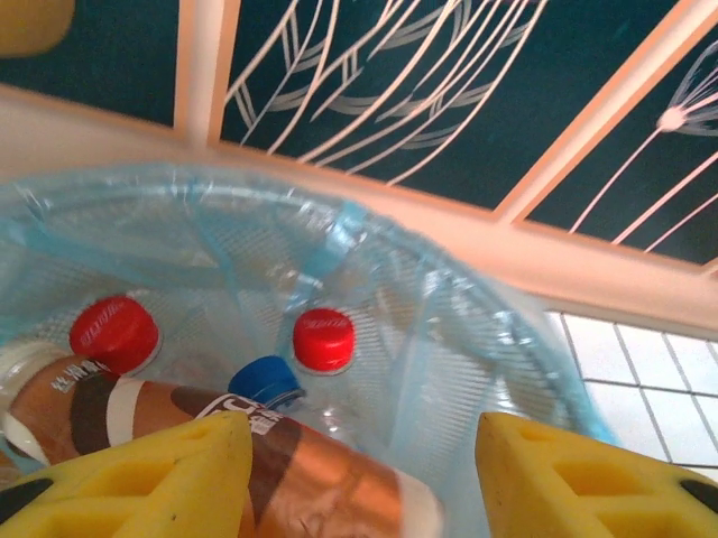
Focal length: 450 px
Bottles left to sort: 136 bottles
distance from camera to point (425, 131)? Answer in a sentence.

From the lens, point (425, 131) is about 42.0 cm away.

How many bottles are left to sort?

136 bottles.

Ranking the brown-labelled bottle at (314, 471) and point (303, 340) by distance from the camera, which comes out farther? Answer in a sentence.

Given the brown-labelled bottle at (314, 471) and point (303, 340), the farther one from the lens is point (303, 340).

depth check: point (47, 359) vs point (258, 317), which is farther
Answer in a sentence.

Of point (47, 359) and point (258, 317), the more distant from the viewpoint is point (258, 317).

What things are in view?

A bin with a blue mesh-like lining holds bottles with red and blue caps, with yellow gripper fingers in front and a dark patterned surface behind.

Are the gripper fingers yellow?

Yes, the gripper fingers are yellow.

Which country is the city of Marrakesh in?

Marrakesh is in Morocco.

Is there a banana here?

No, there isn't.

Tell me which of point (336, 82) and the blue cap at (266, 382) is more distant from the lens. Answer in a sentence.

From the camera's viewpoint, the farther of point (336, 82) and the blue cap at (266, 382) is point (336, 82).

